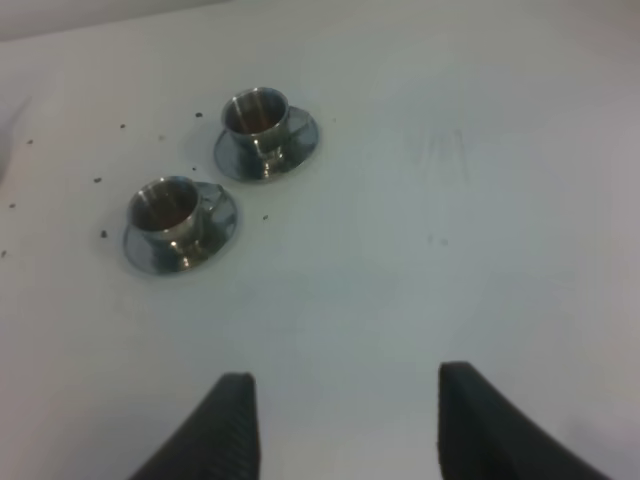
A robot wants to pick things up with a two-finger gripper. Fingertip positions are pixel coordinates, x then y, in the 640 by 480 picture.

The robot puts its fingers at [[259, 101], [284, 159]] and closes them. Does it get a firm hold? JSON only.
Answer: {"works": true}

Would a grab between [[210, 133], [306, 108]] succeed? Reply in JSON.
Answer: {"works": true}

